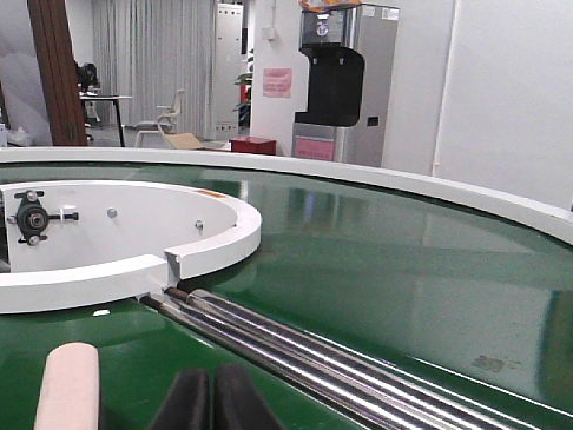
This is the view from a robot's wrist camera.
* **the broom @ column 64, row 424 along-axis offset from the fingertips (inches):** 7
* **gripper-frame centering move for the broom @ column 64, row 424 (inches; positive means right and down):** (-3, 5)
